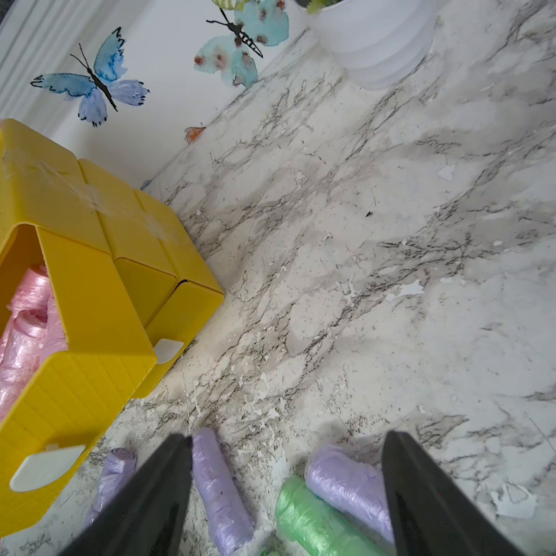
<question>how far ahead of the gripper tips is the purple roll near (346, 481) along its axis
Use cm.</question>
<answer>8.8</answer>
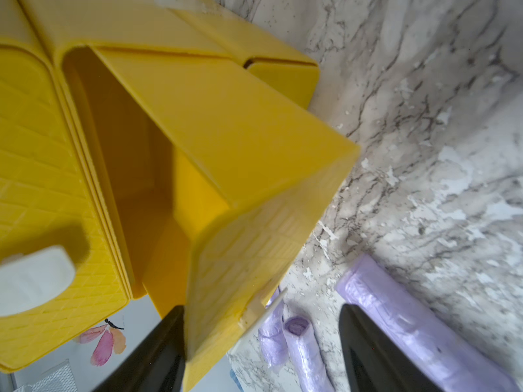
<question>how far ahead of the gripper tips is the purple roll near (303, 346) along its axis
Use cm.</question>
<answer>8.6</answer>
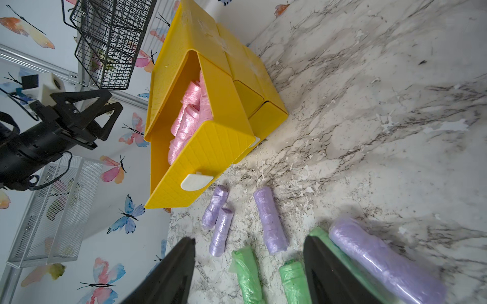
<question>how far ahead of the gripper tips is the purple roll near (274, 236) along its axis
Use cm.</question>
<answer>13.5</answer>
